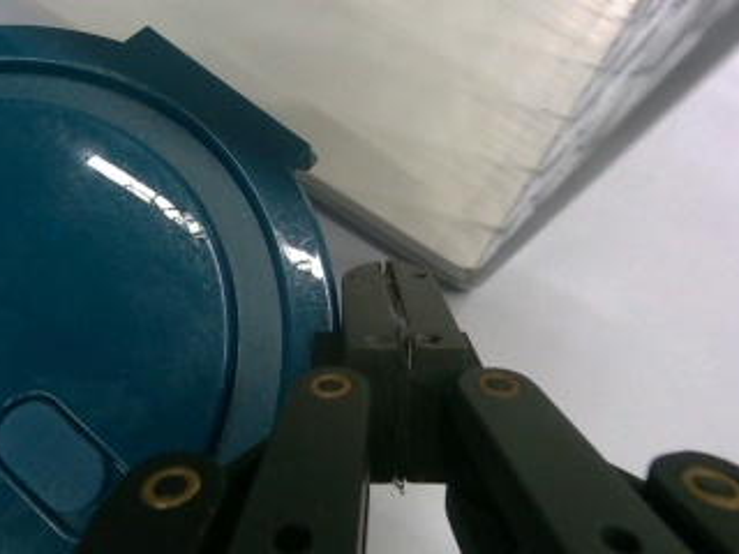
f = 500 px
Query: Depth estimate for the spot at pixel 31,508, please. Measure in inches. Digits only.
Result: 3.4
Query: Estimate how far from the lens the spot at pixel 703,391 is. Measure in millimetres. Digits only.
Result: 169
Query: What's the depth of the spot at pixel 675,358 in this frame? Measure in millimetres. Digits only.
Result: 172
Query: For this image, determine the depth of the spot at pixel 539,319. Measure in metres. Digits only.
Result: 0.172
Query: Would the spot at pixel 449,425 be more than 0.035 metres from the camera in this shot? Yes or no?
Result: yes
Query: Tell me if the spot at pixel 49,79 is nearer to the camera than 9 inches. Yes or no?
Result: yes
